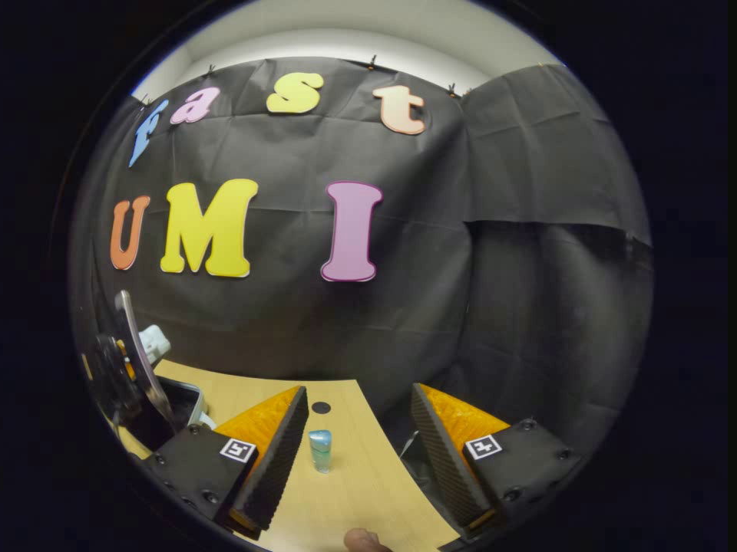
* **sensor-to-spot at (x=522, y=359) distance:** 645 millimetres
* **depth of the spot at (x=282, y=163):** 655 millimetres
* **depth at the spot at (x=259, y=379):** 710 millimetres
* **range to the spot at (x=246, y=197):** 636 millimetres
* **estimated 3D distance, the spot at (x=246, y=197) to the spot at (x=259, y=379):** 654 millimetres
